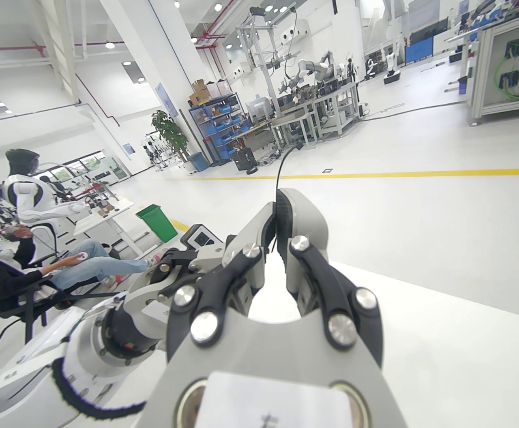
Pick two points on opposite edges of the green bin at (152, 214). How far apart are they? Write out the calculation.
Real span ≈ 53.2 cm
Edge pixels: (145, 208), (173, 236)
Apparent span = √((173 − 145)² + (236 − 208)²) = 40 px
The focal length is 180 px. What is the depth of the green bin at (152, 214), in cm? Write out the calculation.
Depth = focal length × real span / apparent span = 180 × 53.2 / 40 = 239.4 cm
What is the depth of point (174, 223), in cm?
279.4
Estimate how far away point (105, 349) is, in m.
0.173
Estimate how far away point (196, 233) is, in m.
0.267
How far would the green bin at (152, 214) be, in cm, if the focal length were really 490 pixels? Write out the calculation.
Depth = focal length × real span / apparent span = 490 × 53.2 / 40 = 651.7 cm
